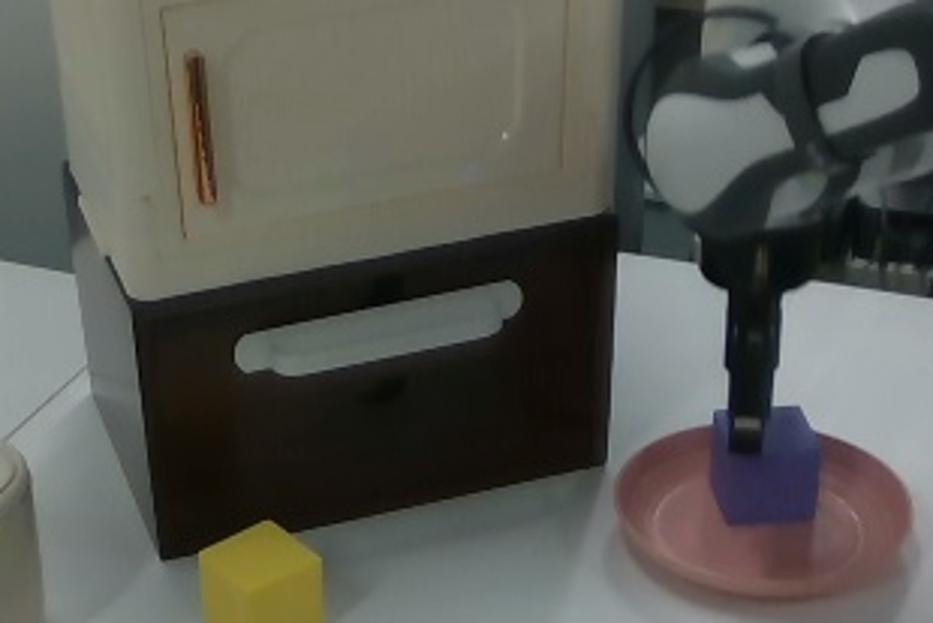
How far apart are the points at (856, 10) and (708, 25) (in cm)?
9.8
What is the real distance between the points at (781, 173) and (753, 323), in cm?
24.3
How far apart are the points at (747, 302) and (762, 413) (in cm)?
7.3
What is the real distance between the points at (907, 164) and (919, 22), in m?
0.192
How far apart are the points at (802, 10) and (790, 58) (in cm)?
14.3
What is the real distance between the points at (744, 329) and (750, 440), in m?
0.080
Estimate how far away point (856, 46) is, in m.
0.888
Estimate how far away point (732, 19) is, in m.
1.084
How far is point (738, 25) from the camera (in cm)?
108.2
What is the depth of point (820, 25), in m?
1.048
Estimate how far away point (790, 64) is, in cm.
93.2
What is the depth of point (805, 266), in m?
1.176
